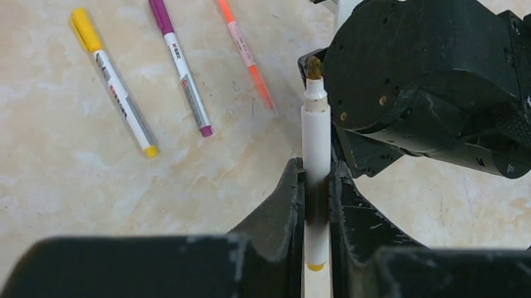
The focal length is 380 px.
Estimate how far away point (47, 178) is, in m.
0.284
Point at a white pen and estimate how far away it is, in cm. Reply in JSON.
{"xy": [157, 6], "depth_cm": 34.4}
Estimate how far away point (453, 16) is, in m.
0.130
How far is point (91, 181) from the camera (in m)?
0.294
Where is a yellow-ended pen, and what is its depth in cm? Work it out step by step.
Position in the image: (81, 23)
Edge pixels: (74, 9), (152, 156)
Size in the image = sqrt((152 - 74)^2 + (156 - 9)^2) = 166 px
True size: about 14.1 cm
Depth = focal length * true size / size in the image = 380 * 14.1 / 166 = 32.3 cm
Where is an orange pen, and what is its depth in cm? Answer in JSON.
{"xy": [236, 32], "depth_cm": 36.7}
